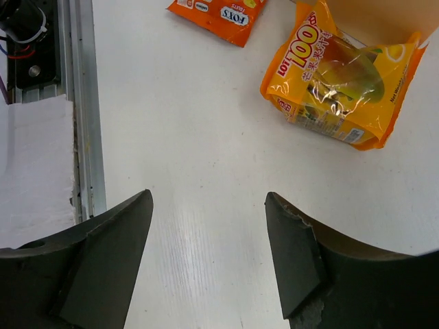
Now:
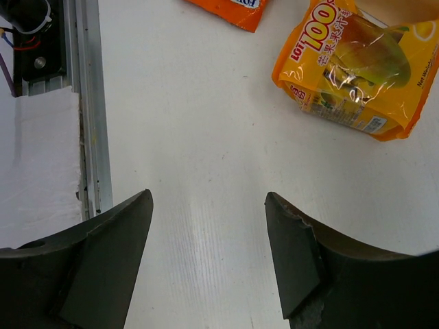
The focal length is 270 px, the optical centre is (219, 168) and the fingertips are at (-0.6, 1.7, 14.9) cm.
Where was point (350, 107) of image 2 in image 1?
[332, 119]
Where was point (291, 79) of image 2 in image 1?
[278, 93]
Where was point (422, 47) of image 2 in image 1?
[394, 67]
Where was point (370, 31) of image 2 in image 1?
[349, 52]
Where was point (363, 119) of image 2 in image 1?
[344, 130]
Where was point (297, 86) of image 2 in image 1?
[283, 99]
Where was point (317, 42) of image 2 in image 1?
[302, 60]
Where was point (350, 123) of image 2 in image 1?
[331, 134]
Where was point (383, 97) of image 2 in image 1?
[361, 111]
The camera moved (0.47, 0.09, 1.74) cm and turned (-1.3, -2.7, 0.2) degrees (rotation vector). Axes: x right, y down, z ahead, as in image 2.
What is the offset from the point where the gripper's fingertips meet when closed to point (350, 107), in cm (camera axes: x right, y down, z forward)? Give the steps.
In image 1: (332, 119)
Lens distortion: small
Corrected for the turn = (332, 119) rotated by (1.3, 2.7, -0.2) degrees = (348, 111)
Disparity in y = 111 - 107 = 4 px, too small to triangulate
Depth ≈ 26.7 cm
Right of the camera ≈ 13.1 cm
Down from the camera ≈ -6.1 cm
From the fingertips = (right, down, depth) - fingertips = (13.1, -6.1, 26.7) - (-0.6, 1.7, 14.9) = (13.7, -7.8, 11.8) cm
If I closed now, would that point be between the fingertips? no
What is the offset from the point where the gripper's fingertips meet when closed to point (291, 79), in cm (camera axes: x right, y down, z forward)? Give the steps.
In image 1: (278, 93)
Lens distortion: small
Corrected for the turn = (278, 93) rotated by (1.3, 2.7, -0.2) degrees = (292, 85)
Disparity in y = 85 - 79 = 6 px, too small to triangulate
Depth ≈ 27.5 cm
Right of the camera = (x - centre x) · depth / focal length = (291 - 219) · 27.5 / 270 = 7.3 cm
Down from the camera = (y - centre y) · depth / focal length = (79 - 168) · 27.5 / 270 = -9.1 cm
From the fingertips = (right, down, depth) - fingertips = (7.3, -9.1, 27.5) - (-0.6, 1.7, 14.9) = (7.9, -10.8, 12.6) cm
If I closed now, would that point be between the fingertips? no
